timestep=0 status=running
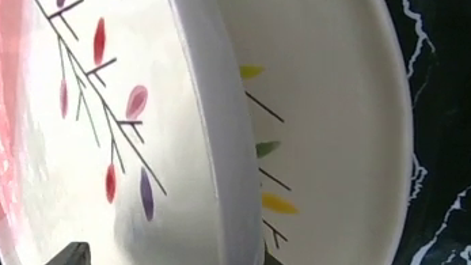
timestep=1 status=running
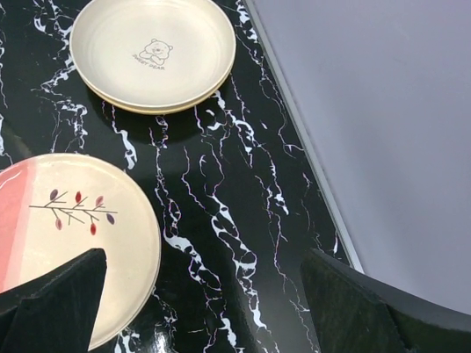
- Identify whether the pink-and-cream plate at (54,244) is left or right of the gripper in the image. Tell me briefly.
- That's left.
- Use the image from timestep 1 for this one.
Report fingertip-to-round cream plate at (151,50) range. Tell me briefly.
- About 37.1 centimetres from the round cream plate at (151,50).
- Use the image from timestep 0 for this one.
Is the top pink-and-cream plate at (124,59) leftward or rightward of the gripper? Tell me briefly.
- Should be left.
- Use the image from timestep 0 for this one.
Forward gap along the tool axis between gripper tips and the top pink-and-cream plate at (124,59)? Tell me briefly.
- Close to 3.7 centimetres.
